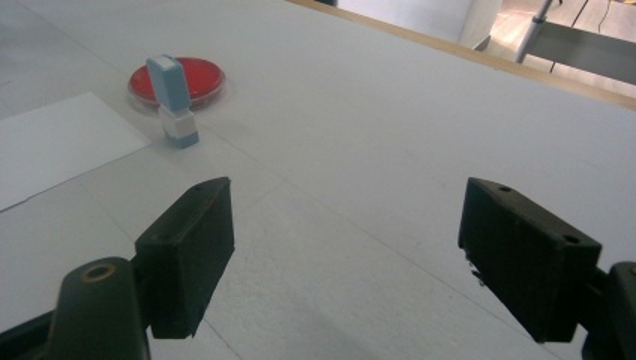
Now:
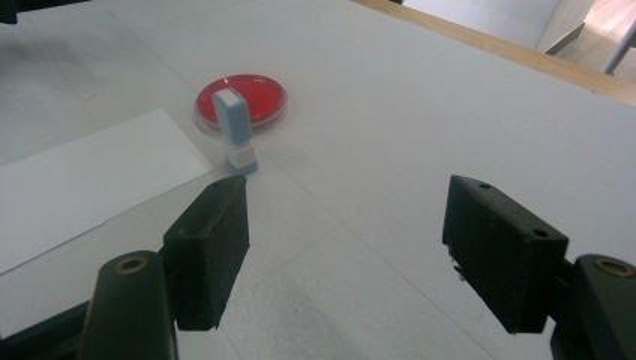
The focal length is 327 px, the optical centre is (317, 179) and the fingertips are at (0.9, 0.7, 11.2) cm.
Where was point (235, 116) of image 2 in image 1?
[172, 80]
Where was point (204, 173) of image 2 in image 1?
[142, 147]
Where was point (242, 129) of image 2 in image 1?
[180, 96]
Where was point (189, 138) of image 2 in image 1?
[123, 117]
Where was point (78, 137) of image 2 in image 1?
out of view
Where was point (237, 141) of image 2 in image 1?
[176, 108]
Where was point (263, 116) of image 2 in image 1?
[201, 92]
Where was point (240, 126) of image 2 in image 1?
[178, 92]
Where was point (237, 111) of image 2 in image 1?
[174, 76]
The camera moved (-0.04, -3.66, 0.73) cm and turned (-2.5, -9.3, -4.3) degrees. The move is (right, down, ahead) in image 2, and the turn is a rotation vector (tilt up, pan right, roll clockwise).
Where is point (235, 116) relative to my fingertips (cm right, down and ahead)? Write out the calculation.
Match in image 1: (172, 80)
Lens distortion: small
With the camera's turn undone = (172, 80) rotated by (2.5, 9.3, 4.3) degrees = (238, 62)
Disparity in y = 62 - 116 = -54 px
Pixels from centre = 62 - 179 = -117 px
Depth = (focal length * move down - pixels from centre * move ahead) / disparity = (327 * (-3.66) - (-117) * 0.73) / (-54) = (-1196.82 - (-85.41)) / (-54) = -1111.41 / (-54) = 20.6 cm
Right of the camera = (x - centre x) * depth / focal length = (235 - 317) * 20.6 / 327 = -5.2 cm
Down from the camera = (y - centre y) * depth / focal length = (116 - 179) * 20.6 / 327 = -4.0 cm
From the fingertips = (right, down, depth) - fingertips = (-5.2, -4.0, 20.6) - (0.9, 0.7, 11.2) = (-6.1, -4.7, 9.4) cm
Between the fingers? no
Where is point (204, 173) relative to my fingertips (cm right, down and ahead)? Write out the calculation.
Match in image 1: (142, 147)
Lens distortion: small
With the camera's turn undone = (142, 147) rotated by (2.5, 9.3, 4.3) degrees = (208, 125)
Disparity in y = 125 - 173 = -48 px
Pixels from centre = 125 - 179 = -54 px
Depth = (focal length * move down - pixels from centre * move ahead) / disparity = (327 * (-3.66) - (-54) * 0.73) / (-48) = (-1196.82 - (-39.42)) / (-48) = -1157.4 / (-48) = 24.1 cm
Right of the camera = (x - centre x) * depth / focal length = (204 - 317) * 24.1 / 327 = -8.3 cm
Down from the camera = (y - centre y) * depth / focal length = (173 - 179) * 24.1 / 327 = -0.4 cm
From the fingertips = (right, down, depth) - fingertips = (-8.3, -0.4, 24.1) - (0.9, 0.7, 11.2) = (-9.2, -1.1, 12.9) cm
Between the fingers? no
